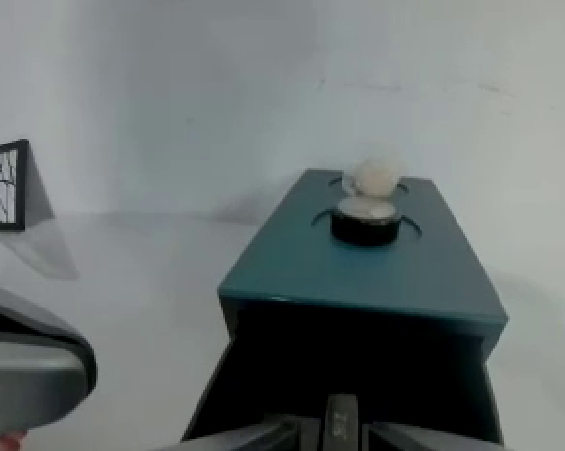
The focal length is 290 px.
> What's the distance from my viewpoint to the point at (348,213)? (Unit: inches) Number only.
7.5
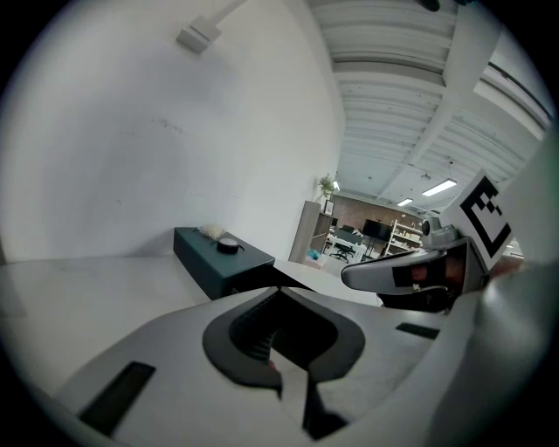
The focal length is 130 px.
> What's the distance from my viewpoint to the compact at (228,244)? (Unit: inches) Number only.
10.6
